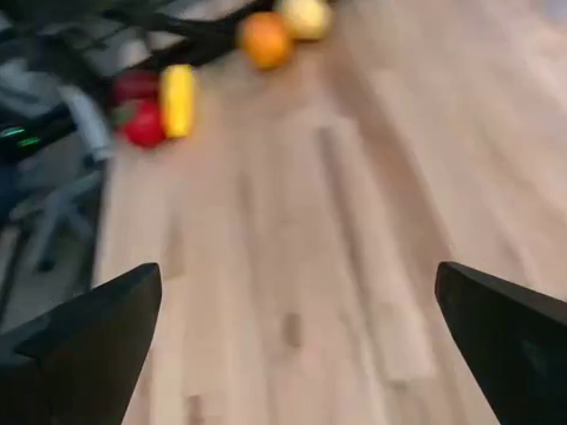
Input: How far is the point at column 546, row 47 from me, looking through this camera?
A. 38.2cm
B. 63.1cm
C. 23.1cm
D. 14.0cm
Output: A
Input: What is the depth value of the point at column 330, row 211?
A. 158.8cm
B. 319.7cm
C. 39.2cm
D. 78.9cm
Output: C
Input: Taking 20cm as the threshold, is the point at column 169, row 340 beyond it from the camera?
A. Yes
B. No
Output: A
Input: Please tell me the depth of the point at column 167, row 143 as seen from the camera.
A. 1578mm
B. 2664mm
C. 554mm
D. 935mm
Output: C
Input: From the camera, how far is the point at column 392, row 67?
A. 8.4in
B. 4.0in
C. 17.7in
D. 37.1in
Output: C
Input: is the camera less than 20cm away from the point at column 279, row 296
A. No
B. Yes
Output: A
